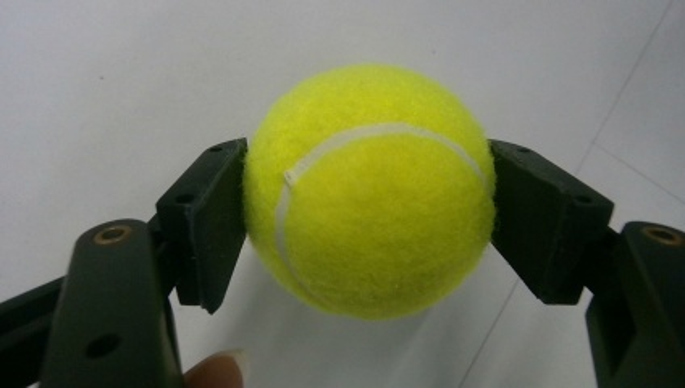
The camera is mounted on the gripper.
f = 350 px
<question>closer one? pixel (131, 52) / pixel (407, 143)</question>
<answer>Pixel (407, 143).</answer>
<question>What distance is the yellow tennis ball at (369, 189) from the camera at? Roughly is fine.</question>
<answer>8 cm.</answer>
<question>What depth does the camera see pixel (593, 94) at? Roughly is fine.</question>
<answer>16 cm.</answer>
